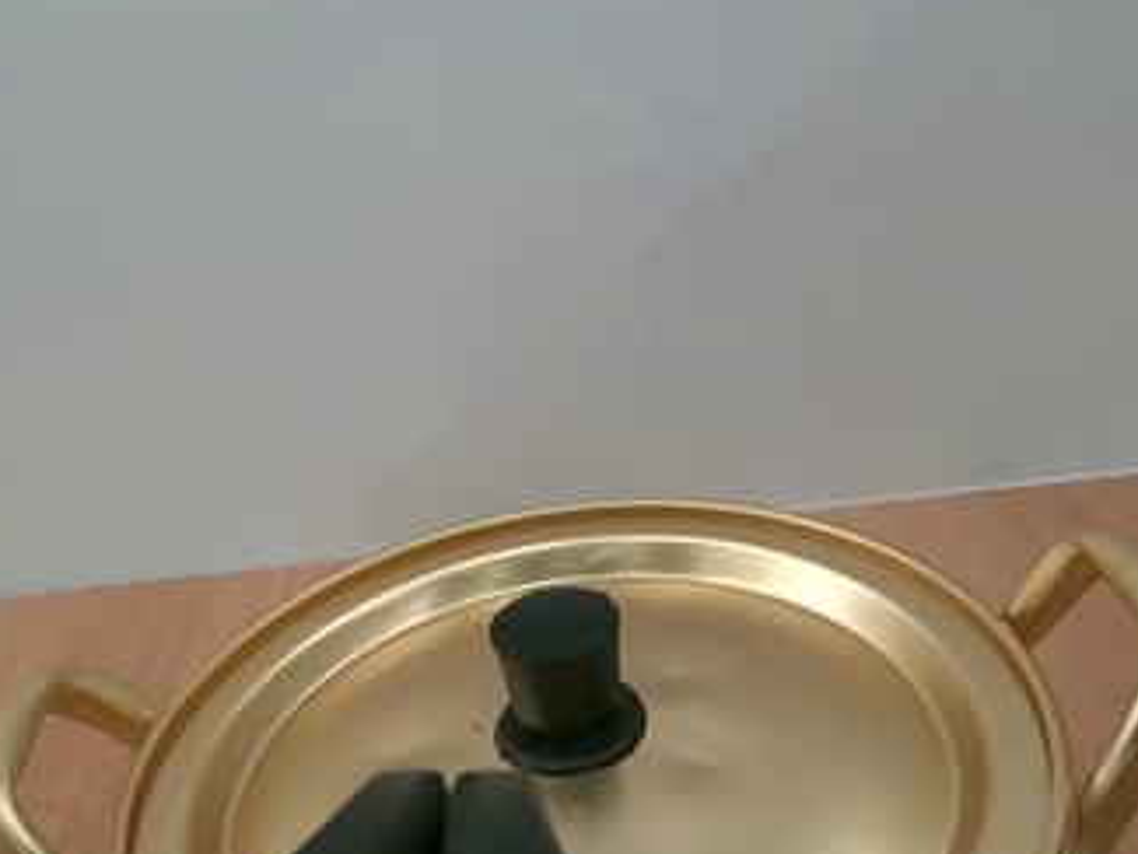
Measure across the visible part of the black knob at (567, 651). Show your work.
Actual size: about 3.0 cm
Edge pixels: (565, 588), (572, 770)
Apparent size = sqrt((572 - 565)^2 + (770 - 588)^2) = 182 px
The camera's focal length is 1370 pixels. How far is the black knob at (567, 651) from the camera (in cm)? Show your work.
Distance = focal length * actual size / apparent size = 1370 * 3.0 / 182 = 22.6 cm
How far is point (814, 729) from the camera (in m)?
0.23
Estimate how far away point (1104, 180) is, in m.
0.40
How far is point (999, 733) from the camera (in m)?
0.23
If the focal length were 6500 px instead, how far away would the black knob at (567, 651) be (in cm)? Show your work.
Distance = focal length * actual size / apparent size = 6500 * 3.0 / 182 = 107.1 cm
